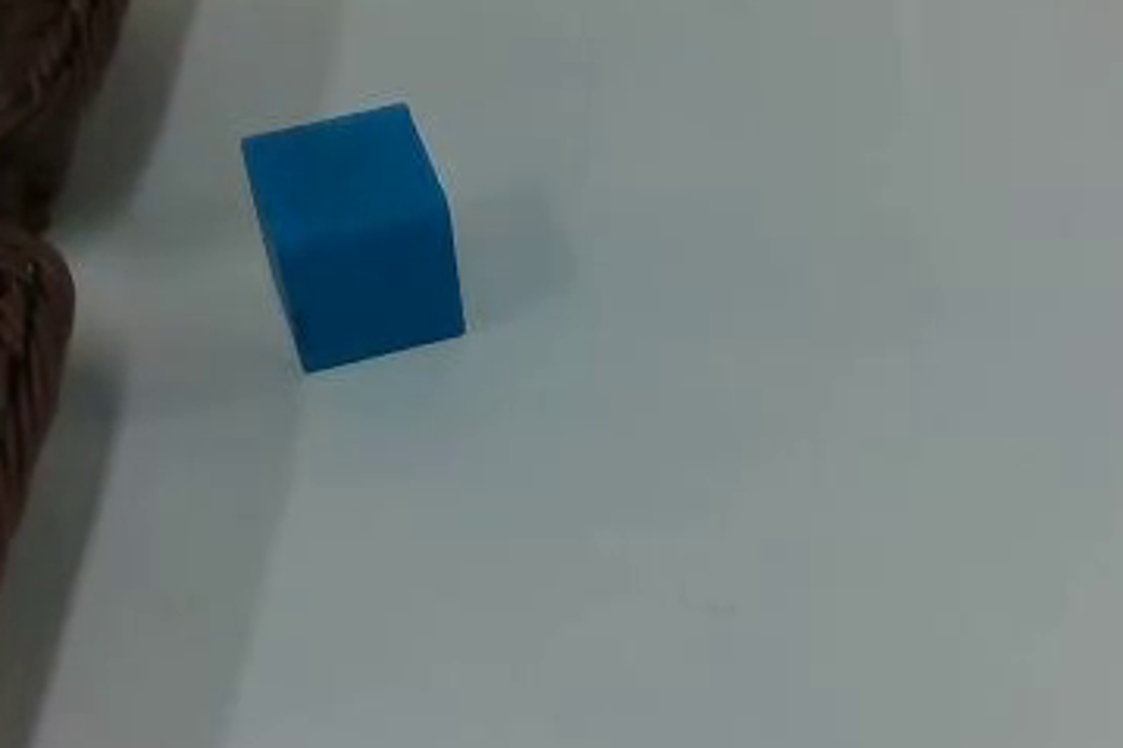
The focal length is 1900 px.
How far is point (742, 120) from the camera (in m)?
0.61
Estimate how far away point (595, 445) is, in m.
0.53
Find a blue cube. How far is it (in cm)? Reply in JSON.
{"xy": [348, 192], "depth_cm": 52.3}
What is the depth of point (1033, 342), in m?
0.55
